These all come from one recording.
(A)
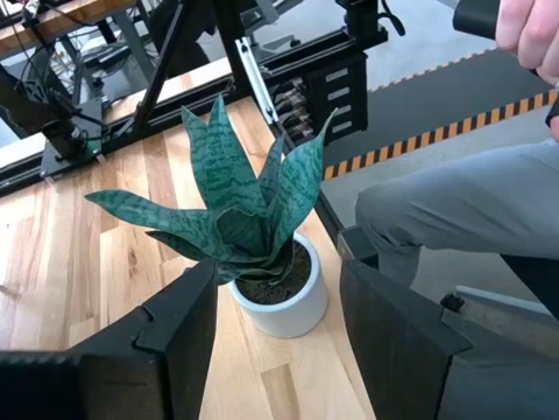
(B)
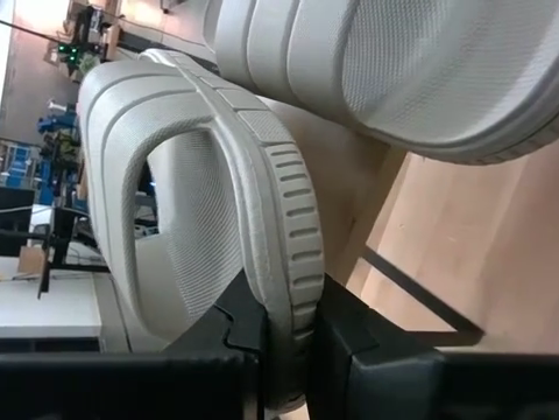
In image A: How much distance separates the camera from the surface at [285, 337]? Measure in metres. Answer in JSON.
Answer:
{"result_m": 0.413}
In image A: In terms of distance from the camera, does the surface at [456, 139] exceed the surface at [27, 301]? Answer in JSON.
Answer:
{"result": true}
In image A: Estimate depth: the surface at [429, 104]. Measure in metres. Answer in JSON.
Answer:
{"result_m": 1.993}
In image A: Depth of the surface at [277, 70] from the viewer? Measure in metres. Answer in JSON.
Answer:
{"result_m": 0.748}
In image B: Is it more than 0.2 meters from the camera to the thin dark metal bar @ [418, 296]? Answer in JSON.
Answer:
{"result": true}
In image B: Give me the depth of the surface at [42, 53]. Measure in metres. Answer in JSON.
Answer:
{"result_m": 3.291}
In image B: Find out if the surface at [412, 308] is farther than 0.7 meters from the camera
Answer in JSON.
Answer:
{"result": false}
